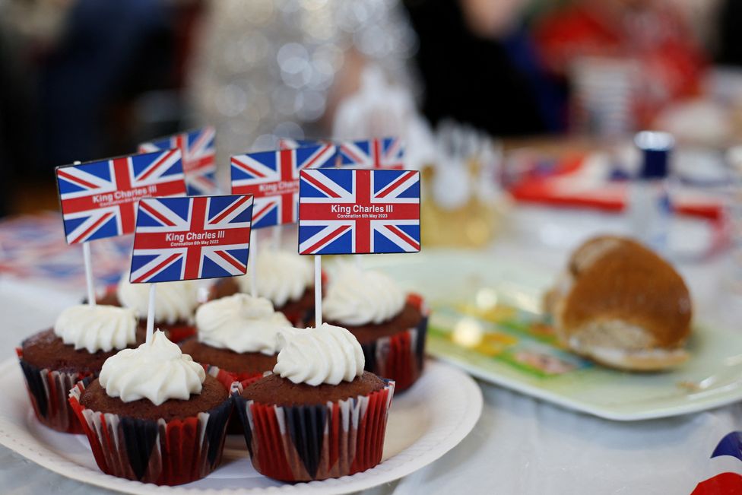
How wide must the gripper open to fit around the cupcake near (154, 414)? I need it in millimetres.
71
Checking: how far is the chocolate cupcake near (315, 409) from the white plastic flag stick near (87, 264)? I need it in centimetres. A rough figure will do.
15
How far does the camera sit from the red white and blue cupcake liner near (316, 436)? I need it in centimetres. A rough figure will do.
53
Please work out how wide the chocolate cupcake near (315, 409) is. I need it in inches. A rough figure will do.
3
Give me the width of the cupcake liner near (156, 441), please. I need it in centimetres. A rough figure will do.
6
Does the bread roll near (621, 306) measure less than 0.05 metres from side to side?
No.
